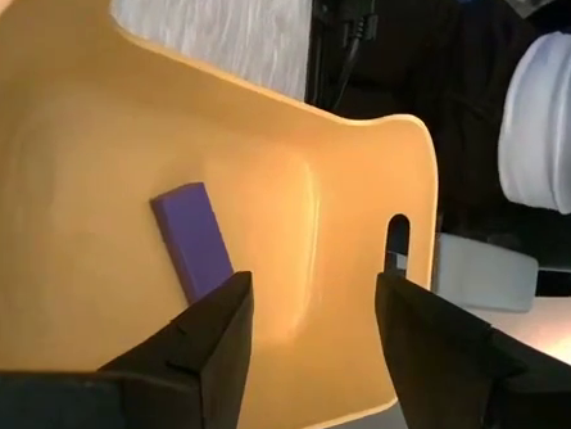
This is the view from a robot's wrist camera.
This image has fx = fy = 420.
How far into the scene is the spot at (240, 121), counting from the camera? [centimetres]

About 20cm.

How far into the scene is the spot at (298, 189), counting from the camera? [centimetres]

About 25cm.

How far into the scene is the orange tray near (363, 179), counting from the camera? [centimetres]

About 24cm.

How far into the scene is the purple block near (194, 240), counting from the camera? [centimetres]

About 19cm.

